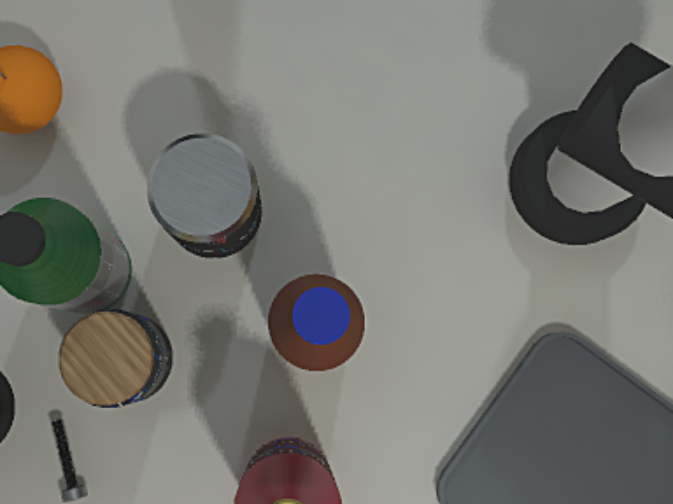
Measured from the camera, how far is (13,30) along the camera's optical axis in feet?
2.435

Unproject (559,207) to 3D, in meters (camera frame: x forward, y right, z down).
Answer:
(0.712, 0.163, -0.033)

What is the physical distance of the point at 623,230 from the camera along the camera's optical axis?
716 millimetres

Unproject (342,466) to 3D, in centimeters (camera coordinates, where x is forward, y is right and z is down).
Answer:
(71.8, 0.4, 16.0)

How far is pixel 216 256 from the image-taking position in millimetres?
711

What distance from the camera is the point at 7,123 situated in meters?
0.688

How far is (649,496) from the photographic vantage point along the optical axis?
2.374ft

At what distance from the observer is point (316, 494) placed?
0.551 m

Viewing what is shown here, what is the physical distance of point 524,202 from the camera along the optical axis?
0.715 m

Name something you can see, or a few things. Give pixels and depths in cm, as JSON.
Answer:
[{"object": "jar", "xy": [114, 357], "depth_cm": 61.7}]

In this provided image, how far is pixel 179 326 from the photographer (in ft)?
2.372
